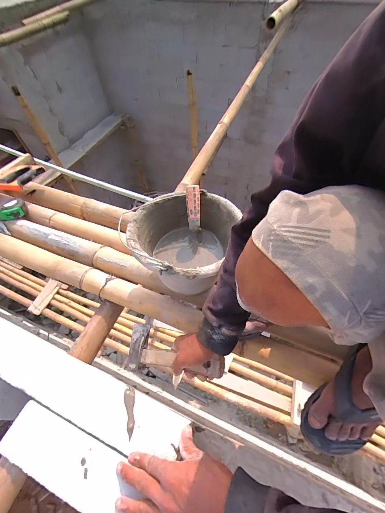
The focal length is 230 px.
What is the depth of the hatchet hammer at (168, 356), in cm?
48.0
